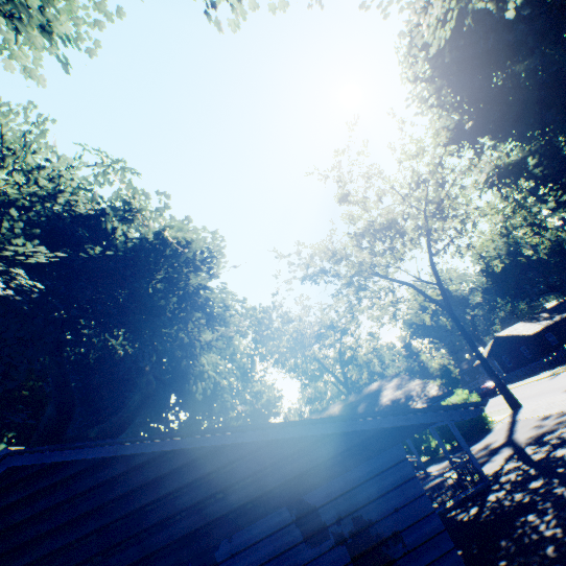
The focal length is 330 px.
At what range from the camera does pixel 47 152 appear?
13.8 meters

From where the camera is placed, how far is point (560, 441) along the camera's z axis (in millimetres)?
13631

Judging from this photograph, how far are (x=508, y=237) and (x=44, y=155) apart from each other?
6074 centimetres

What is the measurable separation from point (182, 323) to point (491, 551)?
1603cm

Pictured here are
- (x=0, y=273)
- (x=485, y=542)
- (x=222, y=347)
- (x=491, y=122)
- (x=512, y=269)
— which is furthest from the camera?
(x=512, y=269)

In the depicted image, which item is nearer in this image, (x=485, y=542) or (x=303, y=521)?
(x=303, y=521)

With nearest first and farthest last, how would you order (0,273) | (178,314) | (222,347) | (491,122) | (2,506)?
(2,506) → (0,273) → (178,314) → (222,347) → (491,122)

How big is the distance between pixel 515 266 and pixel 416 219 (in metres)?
48.2

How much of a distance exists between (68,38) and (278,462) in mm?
8862

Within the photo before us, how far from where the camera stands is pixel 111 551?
15.5 feet

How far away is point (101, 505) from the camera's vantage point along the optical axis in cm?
498

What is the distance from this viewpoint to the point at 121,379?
75.8 ft

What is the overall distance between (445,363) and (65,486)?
2345 inches

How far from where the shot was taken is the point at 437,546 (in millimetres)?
4464

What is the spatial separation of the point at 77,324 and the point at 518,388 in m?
42.8

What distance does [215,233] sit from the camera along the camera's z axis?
2018cm

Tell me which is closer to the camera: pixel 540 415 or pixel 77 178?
pixel 77 178

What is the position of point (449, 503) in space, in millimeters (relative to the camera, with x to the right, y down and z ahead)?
(6544, 8641, 12810)

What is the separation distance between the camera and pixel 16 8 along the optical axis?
18.9 ft

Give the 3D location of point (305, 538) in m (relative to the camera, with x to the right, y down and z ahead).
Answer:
(0.32, 3.50, 4.62)

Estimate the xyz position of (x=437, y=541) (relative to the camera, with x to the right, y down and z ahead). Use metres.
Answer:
(2.11, 3.53, 4.49)

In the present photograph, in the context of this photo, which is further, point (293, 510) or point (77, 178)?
point (77, 178)

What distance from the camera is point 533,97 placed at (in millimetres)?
22494
